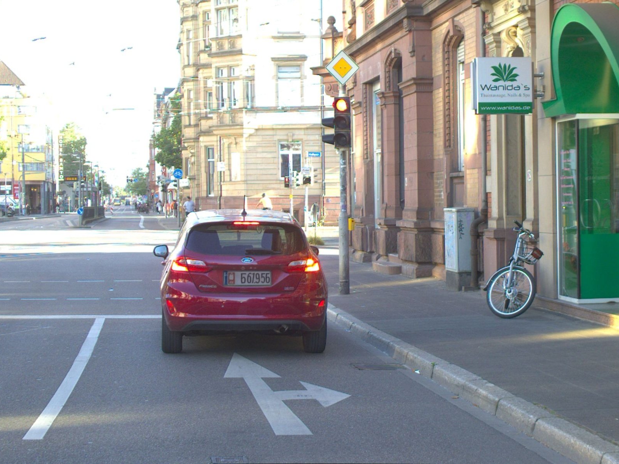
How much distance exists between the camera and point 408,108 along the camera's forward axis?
26285mm

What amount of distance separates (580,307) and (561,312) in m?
0.59

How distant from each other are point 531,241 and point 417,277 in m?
7.57

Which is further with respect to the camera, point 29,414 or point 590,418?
point 29,414

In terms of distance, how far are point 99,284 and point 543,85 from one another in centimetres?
1025

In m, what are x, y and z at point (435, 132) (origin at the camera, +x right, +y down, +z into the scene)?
(2.25, -1.76, 23.54)

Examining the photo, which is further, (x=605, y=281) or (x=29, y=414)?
(x=605, y=281)

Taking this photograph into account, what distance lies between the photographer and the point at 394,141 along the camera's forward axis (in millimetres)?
26704

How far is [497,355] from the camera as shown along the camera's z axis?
12632mm

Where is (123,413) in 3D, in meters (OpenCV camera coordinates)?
(-1.36, 1.32, 9.69)

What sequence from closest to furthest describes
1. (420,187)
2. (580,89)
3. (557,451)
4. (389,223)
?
(557,451), (580,89), (420,187), (389,223)

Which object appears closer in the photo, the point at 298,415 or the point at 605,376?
the point at 298,415

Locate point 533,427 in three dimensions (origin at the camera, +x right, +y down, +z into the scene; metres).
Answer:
(1.52, 1.32, 9.03)

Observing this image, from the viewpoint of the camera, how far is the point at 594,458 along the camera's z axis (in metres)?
7.77

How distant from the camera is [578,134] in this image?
16.5 m

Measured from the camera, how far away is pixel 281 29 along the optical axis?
2812 inches

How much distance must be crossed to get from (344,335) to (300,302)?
268 cm

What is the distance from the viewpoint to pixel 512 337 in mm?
14107

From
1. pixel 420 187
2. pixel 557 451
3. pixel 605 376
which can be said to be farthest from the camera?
pixel 420 187

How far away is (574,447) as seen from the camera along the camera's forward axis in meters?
8.13

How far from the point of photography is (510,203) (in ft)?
62.9

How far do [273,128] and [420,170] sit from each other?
47.7 meters

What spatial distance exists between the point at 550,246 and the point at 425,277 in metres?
6.37
